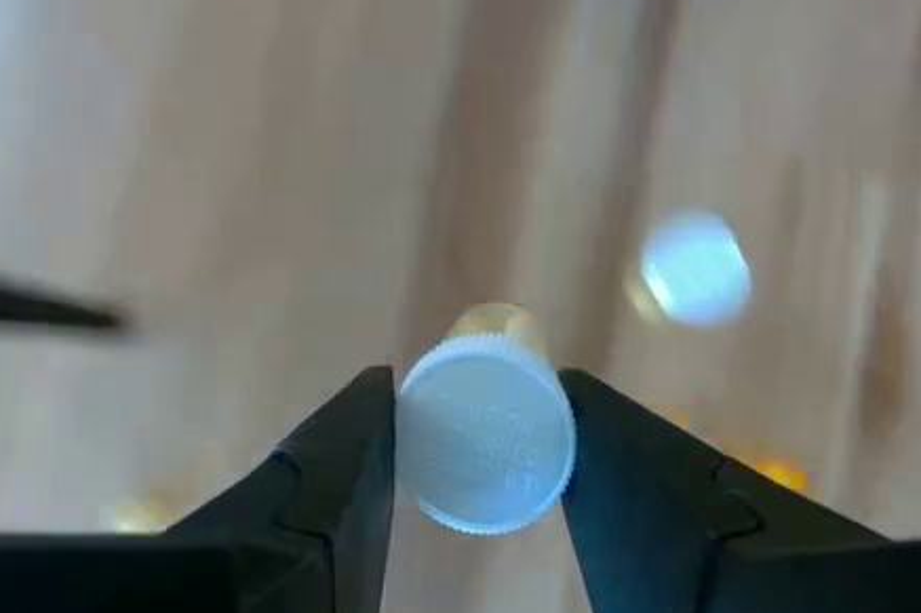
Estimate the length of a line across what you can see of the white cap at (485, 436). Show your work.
Physical span ≈ 2.6 cm
Endpoints: (485, 335), (485, 534)
Apparent span = 534 − 335 = 199 px
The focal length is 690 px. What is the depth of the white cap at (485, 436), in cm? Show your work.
Distance = focal length × physical span / apparent span = 690 × 2.6 / 199 = 9.0 cm
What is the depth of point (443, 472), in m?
0.091
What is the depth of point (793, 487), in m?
0.249
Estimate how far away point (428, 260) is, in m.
0.277
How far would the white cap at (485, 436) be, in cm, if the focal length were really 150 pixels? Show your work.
Distance = focal length × physical span / apparent span = 150 × 2.6 / 199 = 2.0 cm
